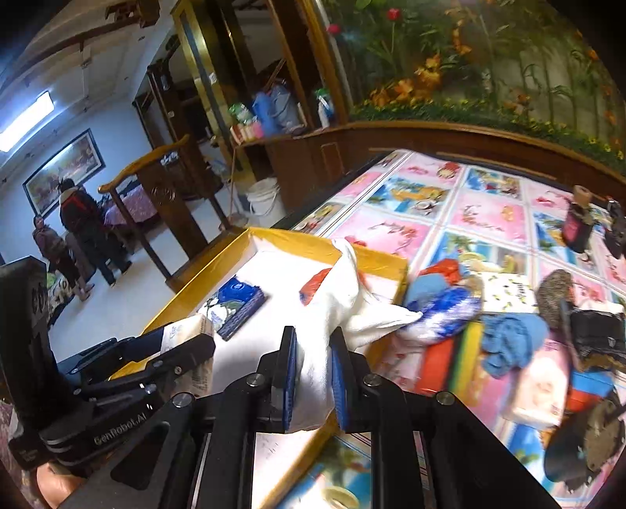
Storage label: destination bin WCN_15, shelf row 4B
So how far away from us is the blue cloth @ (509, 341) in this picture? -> roughly 0.130m
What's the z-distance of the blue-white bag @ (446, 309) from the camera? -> roughly 0.164m
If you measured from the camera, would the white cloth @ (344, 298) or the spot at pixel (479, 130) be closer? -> the white cloth @ (344, 298)
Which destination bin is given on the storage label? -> WCN_15
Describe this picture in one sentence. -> A black gripper works over a yellow-edged box on a table with a colourful picture-patterned cover and a pile of assorted items, with a wooden chair and people in the room behind.
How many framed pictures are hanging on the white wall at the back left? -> One
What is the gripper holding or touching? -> A white cloth
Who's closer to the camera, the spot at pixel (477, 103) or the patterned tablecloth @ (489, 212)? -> the patterned tablecloth @ (489, 212)
